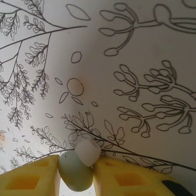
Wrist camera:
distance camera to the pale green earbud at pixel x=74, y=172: 8 centimetres.
